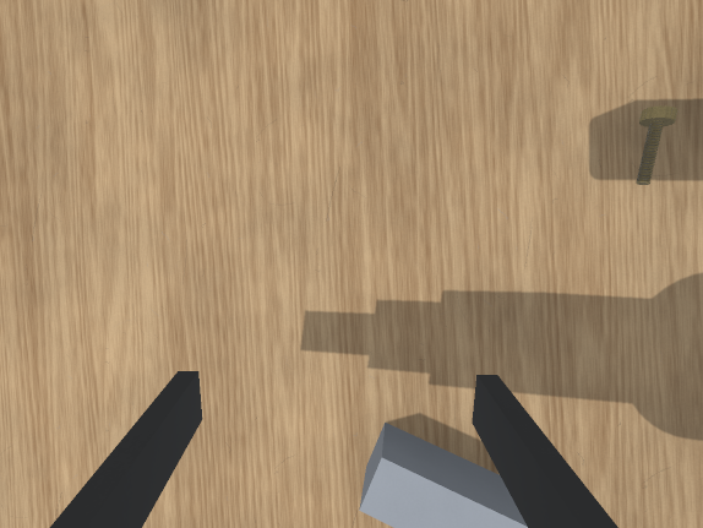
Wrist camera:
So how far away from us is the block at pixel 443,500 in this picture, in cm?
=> ~15.6 cm
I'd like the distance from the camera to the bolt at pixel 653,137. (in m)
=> ~0.168 m
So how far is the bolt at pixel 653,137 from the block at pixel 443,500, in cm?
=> ~17.2 cm
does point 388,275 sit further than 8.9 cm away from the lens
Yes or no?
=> yes
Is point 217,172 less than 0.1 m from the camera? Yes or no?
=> no
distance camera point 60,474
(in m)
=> ~0.216 m
